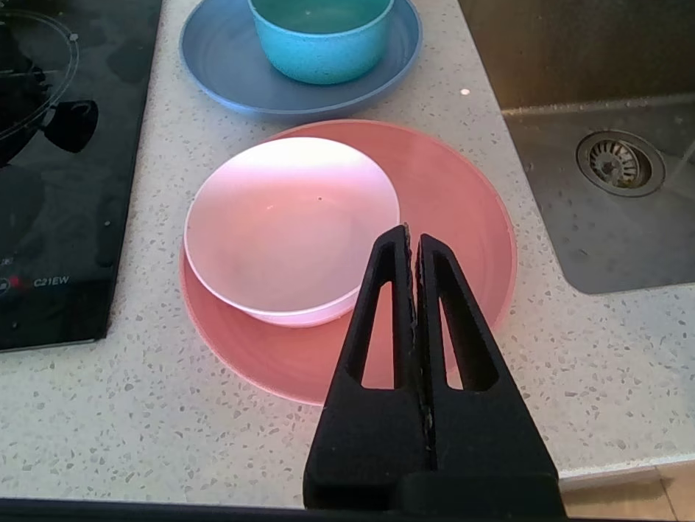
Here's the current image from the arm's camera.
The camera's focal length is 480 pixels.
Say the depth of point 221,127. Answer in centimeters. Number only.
39.1

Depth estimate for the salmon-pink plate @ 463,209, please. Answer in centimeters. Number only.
32.0

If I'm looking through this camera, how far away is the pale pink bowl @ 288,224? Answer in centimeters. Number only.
32.7

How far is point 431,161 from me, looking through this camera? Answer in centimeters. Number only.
33.8

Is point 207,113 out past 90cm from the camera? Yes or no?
no

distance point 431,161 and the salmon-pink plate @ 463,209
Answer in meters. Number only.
0.044

